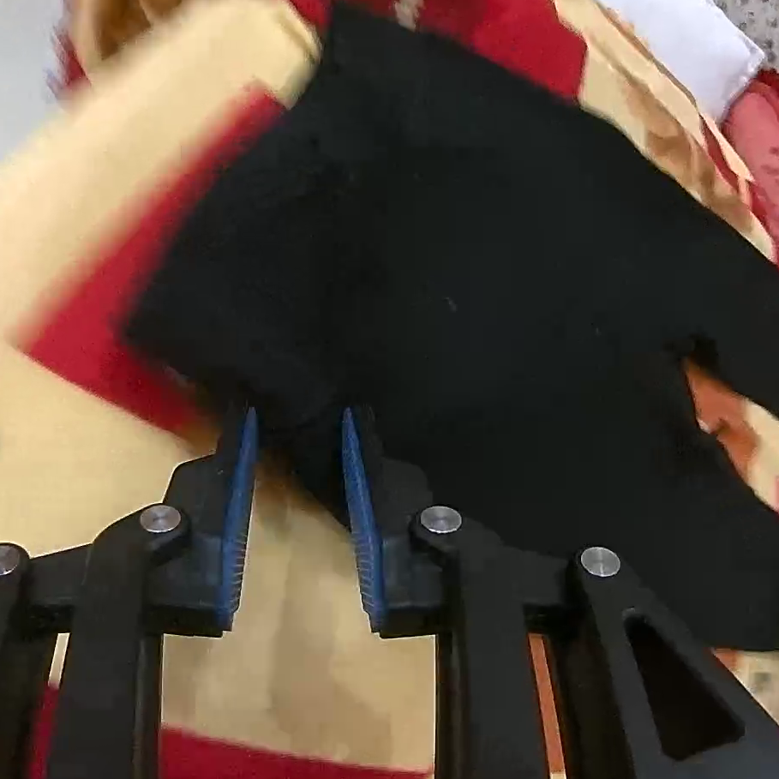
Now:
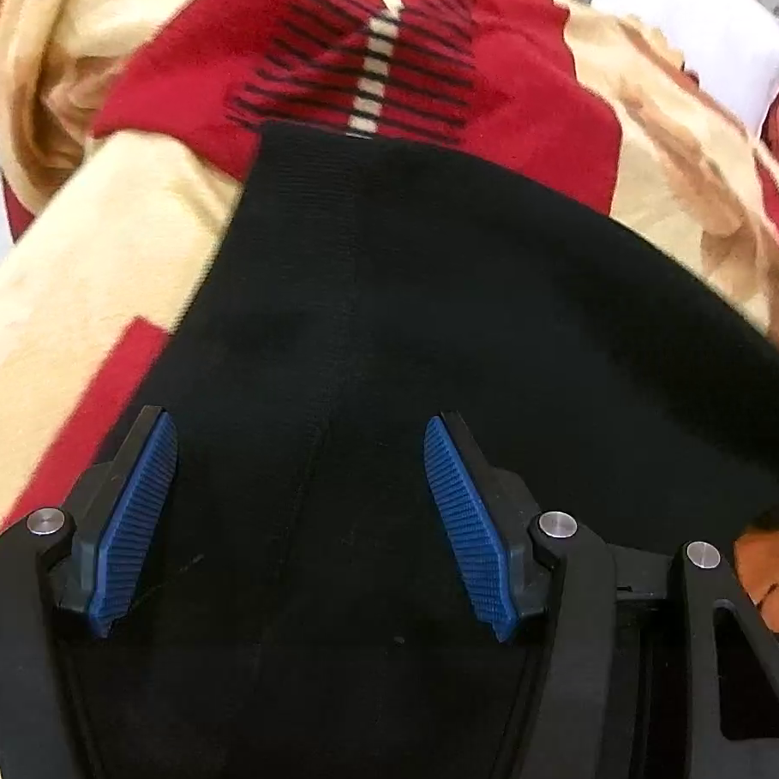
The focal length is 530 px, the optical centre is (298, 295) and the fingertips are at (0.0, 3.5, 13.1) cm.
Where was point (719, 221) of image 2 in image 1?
[660, 127]
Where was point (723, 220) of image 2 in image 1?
[663, 127]
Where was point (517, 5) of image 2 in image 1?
out of view
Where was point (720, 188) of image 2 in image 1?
[665, 113]
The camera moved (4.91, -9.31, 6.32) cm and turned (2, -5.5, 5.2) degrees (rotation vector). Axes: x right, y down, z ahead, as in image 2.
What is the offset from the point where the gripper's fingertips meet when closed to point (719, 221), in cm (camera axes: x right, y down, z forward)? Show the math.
Match in image 1: (660, 127)
Lens distortion: too large to triangulate
Depth by eye ≈ 21.4 cm
Right of the camera ≈ 22.4 cm
Down from the camera ≈ -4.0 cm
From the fingertips = (right, down, depth) - fingertips = (22.4, -4.0, 21.4) - (0.0, 3.5, 13.1) = (22.4, -7.5, 8.3) cm
Would closing now pinch that exact spot? no
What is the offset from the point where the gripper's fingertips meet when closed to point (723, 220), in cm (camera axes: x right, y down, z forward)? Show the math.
Match in image 1: (663, 127)
Lens distortion: too large to triangulate
Depth by eye ≈ 21.3 cm
Right of the camera ≈ 22.7 cm
Down from the camera ≈ -4.0 cm
From the fingertips = (right, down, depth) - fingertips = (22.7, -4.0, 21.3) - (0.0, 3.5, 13.1) = (22.7, -7.5, 8.2) cm
Would closing now pinch that exact spot? no
